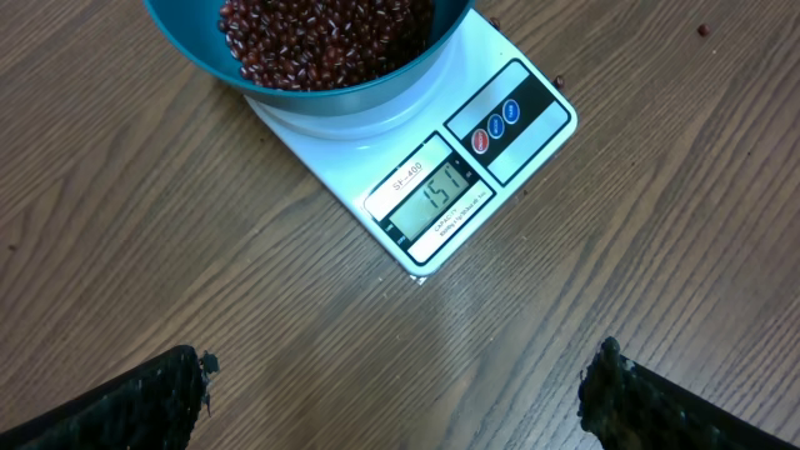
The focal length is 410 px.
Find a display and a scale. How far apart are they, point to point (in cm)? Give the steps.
Display: pixel (434, 195), depth ~ 25.4 cm
Scale: pixel (423, 161), depth ~ 25.5 cm
Offset across the image ~ 2.2 cm
Depth offset = 25.5 - 25.4 = 0.1 cm
Distance = sqrt(offset across the image**2 + depth offset**2) = sqrt(2.2**2 + 0.1**2) = 2.2 cm
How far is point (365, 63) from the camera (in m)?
0.23
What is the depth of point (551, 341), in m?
0.26
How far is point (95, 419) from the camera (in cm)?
6.4
